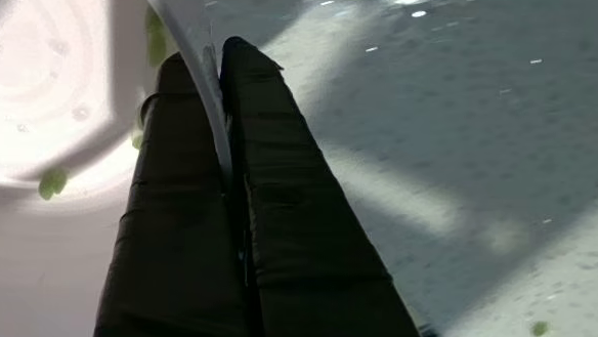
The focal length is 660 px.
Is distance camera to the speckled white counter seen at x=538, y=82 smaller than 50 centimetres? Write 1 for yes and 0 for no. 1
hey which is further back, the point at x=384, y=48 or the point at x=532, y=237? The point at x=532, y=237.
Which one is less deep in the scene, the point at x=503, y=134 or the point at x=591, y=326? The point at x=503, y=134.
